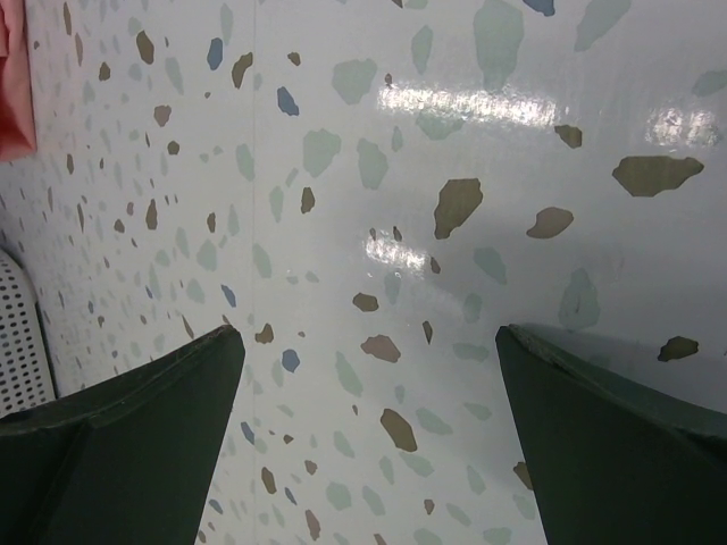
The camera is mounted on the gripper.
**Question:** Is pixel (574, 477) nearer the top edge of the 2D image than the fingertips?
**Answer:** No.

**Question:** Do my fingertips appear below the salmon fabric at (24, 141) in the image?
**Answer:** Yes.

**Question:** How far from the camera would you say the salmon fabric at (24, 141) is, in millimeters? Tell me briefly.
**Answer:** That's 408 millimeters.

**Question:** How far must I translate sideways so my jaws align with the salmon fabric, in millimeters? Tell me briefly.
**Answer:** It's 321 millimeters to the left.

